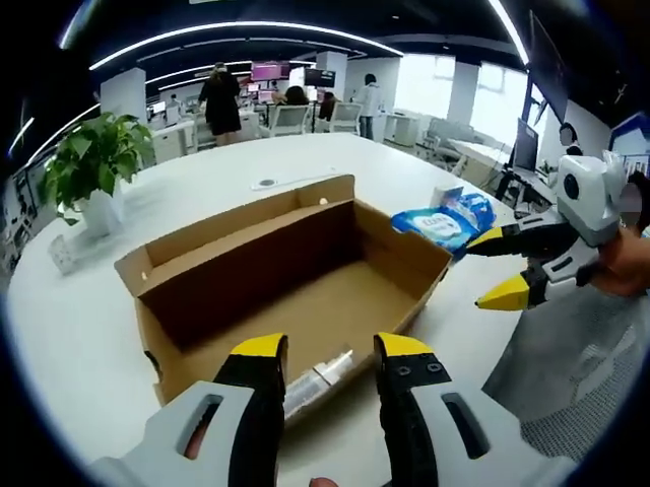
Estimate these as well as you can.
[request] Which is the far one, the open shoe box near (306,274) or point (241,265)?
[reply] open shoe box near (306,274)
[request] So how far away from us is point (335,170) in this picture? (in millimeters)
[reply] 626
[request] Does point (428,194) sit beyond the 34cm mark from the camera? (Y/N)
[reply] Y.
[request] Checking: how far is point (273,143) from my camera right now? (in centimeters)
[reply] 90.2
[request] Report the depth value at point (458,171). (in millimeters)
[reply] 1892
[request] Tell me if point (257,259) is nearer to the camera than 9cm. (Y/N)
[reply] N.
